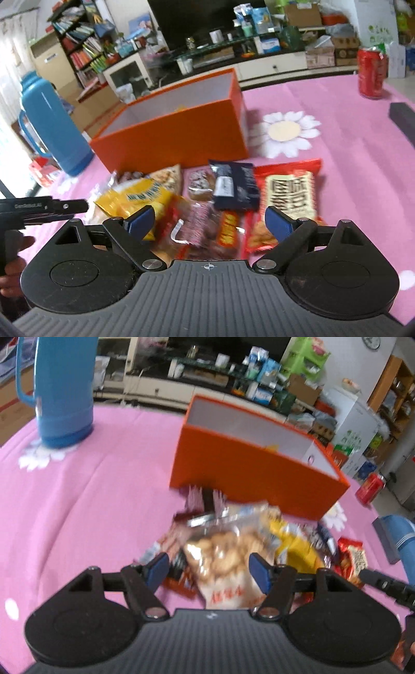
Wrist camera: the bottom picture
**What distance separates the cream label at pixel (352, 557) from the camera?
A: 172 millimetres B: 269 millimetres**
B

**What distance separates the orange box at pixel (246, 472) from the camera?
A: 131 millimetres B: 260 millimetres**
B

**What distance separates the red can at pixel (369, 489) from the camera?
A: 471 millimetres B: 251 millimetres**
A

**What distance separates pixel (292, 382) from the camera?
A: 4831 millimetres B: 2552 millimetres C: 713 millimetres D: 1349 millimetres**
D

